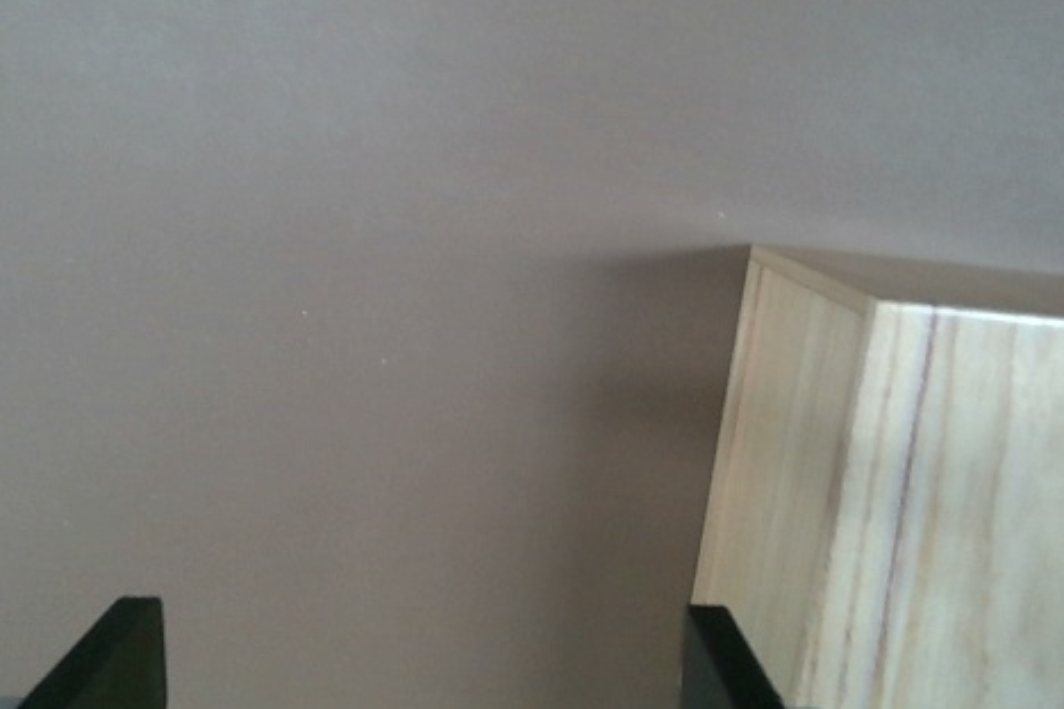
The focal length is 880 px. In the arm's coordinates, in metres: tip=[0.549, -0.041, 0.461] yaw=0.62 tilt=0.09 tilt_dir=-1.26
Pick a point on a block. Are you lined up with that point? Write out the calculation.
Block: pixel (951, 546)
Going straight down, the gripper lands at: (482, 298)
Offset right in the image ≈ 0.234 m
Offset up in the image ≈ -0.098 m
Image right, in the arm's axes = (cos(yaw), sin(yaw)) = (cos(0.62), sin(0.62)) = (0.814, 0.581)
Image up, in the arm's axes = (-sin(yaw), cos(yaw)) = (-0.581, 0.814)
Move = offset right × image right + offset up × image up = 0.234 × (0.814, 0.581) + (-0.098) × (-0.581, 0.814) = (0.247, 0.056) m
Target = tip + move = (0.549, -0.041) + (0.247, 0.056) = (0.796, 0.015) m
Length of the move = √(0.247² + 0.056²) = 0.253 m
Lined up (within 0.02 m)? 0.253 ≥ 0.02, so no
